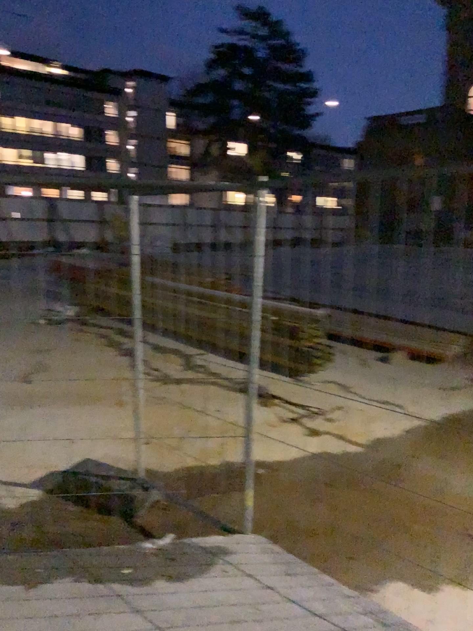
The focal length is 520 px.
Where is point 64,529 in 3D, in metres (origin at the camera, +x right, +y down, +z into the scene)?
(-0.92, 1.18, 2.80)

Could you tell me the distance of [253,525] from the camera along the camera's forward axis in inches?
123

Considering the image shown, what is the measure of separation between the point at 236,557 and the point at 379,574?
31.8 inches

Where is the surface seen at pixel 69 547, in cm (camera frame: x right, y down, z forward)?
(-83, 118, 260)

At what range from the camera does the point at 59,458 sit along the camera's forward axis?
384 cm

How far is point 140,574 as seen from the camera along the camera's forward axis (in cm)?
231

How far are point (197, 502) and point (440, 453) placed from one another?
2.03 metres

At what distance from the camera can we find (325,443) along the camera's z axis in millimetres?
4227

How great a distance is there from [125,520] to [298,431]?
1792mm

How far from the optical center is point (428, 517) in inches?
127

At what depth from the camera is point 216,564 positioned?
236cm

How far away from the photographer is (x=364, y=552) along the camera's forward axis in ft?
9.36

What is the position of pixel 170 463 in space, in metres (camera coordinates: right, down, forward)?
(-0.48, 1.14, 3.84)

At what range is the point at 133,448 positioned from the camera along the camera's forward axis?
395 cm

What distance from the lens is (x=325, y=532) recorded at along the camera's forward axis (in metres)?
3.03
